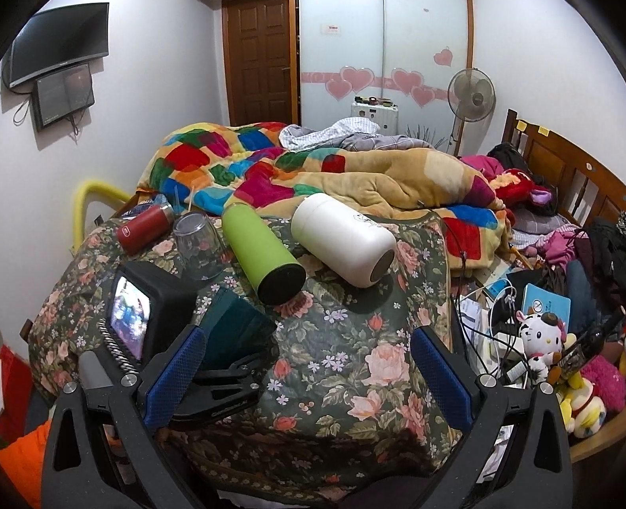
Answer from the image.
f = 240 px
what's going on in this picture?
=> it's a messy bedroom seen from behind a gripper, with several containers on a flowery cover and a rumpled colourful blanket behind them.
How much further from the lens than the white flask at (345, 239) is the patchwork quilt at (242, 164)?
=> 22.7 inches
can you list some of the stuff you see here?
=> bottles, a glass, blankets, a fan, soft toys, cables
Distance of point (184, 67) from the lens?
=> 61.3 inches
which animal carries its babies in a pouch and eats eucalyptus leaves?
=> a koala
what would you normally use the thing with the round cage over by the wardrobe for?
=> blowing air to cool the room
